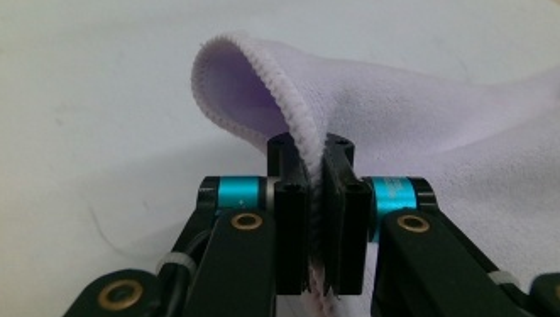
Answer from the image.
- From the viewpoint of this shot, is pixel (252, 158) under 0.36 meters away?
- yes
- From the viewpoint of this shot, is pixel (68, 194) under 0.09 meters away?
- no
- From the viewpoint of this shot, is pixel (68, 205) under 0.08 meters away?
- no
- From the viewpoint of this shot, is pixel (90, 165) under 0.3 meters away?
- yes
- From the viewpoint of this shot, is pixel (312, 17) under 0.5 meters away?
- yes
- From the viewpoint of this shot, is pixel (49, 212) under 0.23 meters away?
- yes
